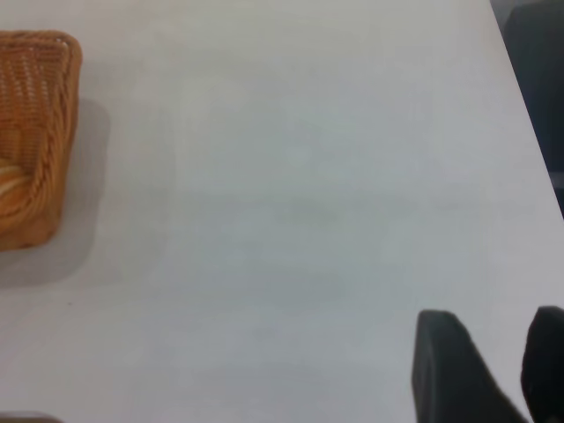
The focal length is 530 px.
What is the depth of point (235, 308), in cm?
44.4
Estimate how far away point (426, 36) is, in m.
0.63
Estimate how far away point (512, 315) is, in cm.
45.5
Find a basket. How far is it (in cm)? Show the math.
Location: (40, 61)
Endpoints: (40, 31), (40, 242)
Size in the image = 242 - 31 = 211 px
Actual size ≈ 18.7 cm
Depth = focal length · actual size / size in the image = 530 · 18.7 / 211 = 47.0 cm
